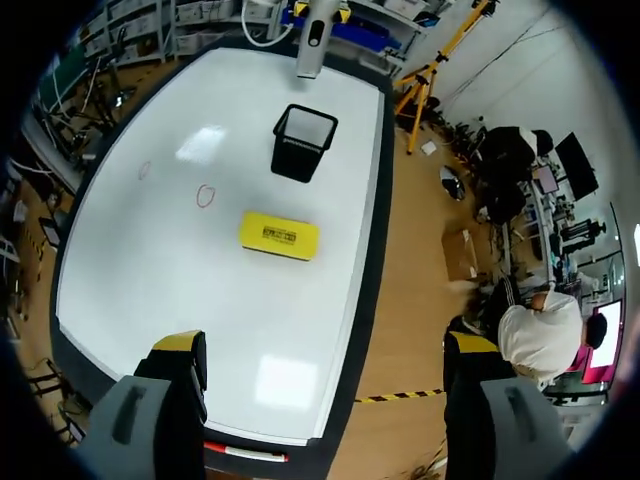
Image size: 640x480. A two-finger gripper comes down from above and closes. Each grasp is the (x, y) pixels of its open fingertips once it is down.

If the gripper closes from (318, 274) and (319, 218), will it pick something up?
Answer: No

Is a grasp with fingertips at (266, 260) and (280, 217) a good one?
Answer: Yes

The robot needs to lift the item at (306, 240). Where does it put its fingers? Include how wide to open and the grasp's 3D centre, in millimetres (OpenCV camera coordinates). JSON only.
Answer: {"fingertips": [[273, 262], [282, 217]], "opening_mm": 71, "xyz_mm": [-68, -8, 302]}

